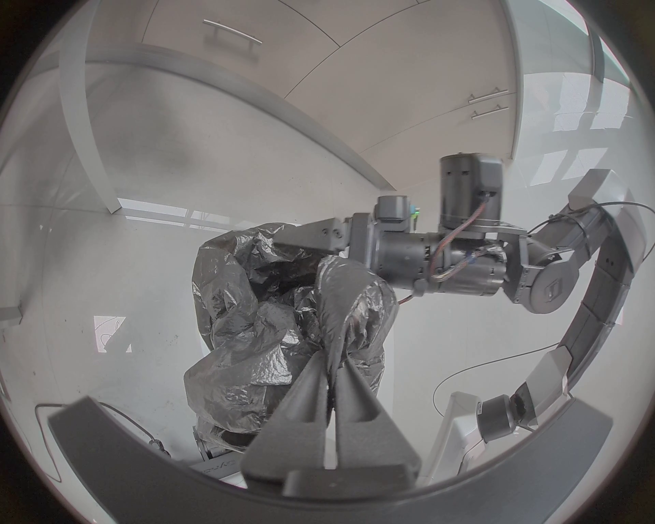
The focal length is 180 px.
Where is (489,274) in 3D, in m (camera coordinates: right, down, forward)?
(0.140, 0.010, 0.119)

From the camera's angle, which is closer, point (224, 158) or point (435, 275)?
point (435, 275)

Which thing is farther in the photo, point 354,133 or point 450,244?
point 354,133

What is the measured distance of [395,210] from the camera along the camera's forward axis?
6.70 inches

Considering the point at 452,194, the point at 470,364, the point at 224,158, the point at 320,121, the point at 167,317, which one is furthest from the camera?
the point at 470,364

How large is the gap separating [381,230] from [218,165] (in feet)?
1.448

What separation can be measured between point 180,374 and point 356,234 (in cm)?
41.6

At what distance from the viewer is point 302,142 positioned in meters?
0.609

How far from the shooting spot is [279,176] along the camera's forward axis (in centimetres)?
51.1

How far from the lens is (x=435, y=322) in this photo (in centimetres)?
77.8

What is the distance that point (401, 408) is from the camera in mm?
820

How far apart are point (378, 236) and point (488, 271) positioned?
104 mm

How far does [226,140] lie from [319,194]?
363mm

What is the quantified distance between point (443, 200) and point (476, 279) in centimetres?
7.5

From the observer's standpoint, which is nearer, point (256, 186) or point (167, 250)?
point (167, 250)

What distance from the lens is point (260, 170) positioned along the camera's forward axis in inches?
18.22

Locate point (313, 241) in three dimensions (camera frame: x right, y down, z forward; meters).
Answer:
(-0.011, -0.017, 0.140)

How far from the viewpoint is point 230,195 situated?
39.4 cm

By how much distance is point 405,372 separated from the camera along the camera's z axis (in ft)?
2.774

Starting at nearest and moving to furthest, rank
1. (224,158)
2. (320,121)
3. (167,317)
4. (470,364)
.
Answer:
(167,317), (224,158), (320,121), (470,364)

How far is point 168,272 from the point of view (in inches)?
10.93

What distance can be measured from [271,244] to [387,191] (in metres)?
1.071

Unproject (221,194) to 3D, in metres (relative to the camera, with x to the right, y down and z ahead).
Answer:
(-0.257, -0.165, 0.375)
